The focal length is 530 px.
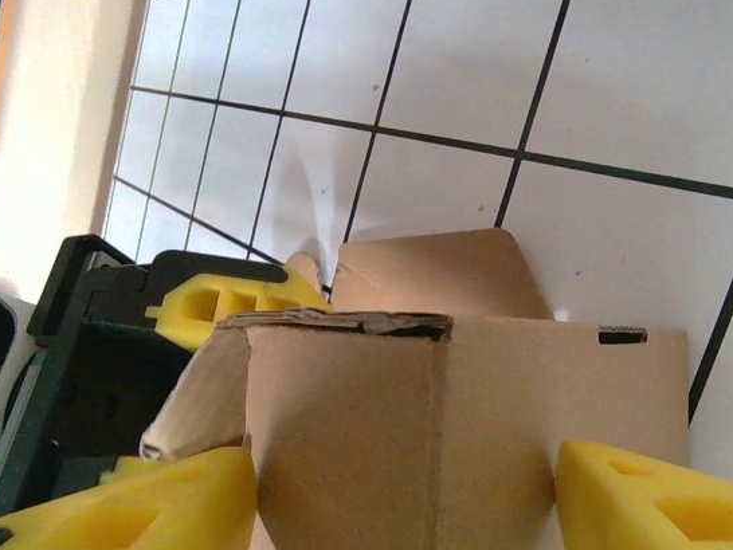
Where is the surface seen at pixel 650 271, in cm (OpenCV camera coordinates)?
(10.7, -0.1, 19.5)

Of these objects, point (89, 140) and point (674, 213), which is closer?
point (674, 213)

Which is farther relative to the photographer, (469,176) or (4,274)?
(4,274)

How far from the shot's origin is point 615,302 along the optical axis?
203 millimetres

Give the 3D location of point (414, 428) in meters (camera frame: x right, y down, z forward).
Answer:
(0.006, 0.021, 0.071)

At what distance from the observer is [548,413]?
0.299ft

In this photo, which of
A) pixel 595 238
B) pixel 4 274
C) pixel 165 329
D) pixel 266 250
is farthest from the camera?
pixel 4 274

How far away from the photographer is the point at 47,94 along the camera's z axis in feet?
2.073

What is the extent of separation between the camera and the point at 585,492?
7.6 centimetres

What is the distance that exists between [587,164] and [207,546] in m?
0.200

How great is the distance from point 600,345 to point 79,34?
2.338ft

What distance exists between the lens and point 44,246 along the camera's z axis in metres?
0.681

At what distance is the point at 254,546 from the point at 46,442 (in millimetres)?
77

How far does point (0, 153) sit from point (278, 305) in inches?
24.76

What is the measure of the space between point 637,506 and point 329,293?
267mm

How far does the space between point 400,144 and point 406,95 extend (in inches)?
1.06

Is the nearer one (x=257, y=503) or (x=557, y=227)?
(x=257, y=503)

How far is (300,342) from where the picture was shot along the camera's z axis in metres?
0.087

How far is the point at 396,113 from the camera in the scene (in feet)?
0.974

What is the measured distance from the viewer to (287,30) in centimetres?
38.1

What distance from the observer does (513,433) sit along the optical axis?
0.082 metres

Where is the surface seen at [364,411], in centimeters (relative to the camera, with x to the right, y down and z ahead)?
(0.0, 2.0, 7.7)

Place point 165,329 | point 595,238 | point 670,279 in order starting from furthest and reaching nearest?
point 595,238, point 670,279, point 165,329
